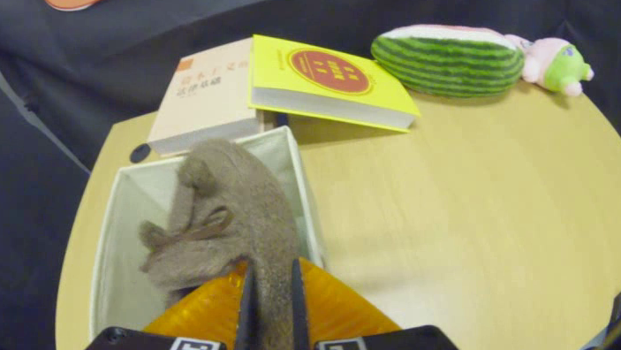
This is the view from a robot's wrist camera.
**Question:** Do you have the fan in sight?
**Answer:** no

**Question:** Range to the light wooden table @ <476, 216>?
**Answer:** I'd say 12.7 inches.

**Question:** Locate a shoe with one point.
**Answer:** I can't see the shoe here.

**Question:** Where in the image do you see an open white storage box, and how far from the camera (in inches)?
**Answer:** <114, 243>, 8.0 inches

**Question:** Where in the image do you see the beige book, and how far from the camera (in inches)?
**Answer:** <207, 93>, 15.2 inches

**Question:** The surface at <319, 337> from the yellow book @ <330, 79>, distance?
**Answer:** About 14.6 inches apart.

